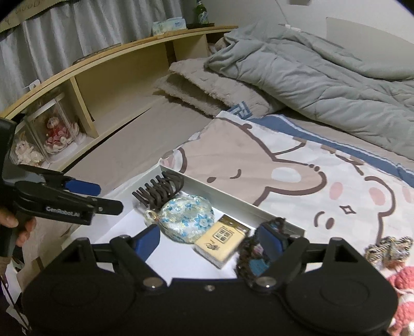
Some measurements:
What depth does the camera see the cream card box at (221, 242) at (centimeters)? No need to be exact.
28
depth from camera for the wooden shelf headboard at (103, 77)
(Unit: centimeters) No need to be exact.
72
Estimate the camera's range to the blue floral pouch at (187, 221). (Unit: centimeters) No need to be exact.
31
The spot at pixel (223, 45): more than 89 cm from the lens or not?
no
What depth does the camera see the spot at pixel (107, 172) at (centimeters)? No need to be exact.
50
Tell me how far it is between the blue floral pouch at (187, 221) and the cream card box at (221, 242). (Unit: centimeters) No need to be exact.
7
